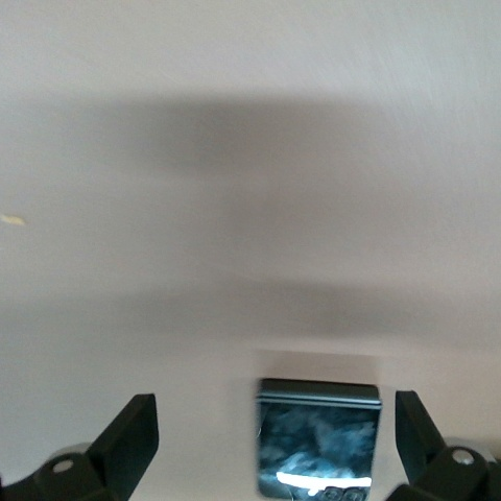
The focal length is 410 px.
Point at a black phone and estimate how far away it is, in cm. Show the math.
Position in the image: (317, 425)
Edge pixels: (256, 437), (373, 444)
Apparent size = sqrt((373 - 256)^2 + (444 - 437)^2) = 117 px
Actual size: about 7.2 cm
Distance = focal length * actual size / apparent size = 410 * 7.2 / 117 = 25.2 cm
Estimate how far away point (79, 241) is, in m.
0.219
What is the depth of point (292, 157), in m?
0.199
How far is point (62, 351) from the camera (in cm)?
24.4
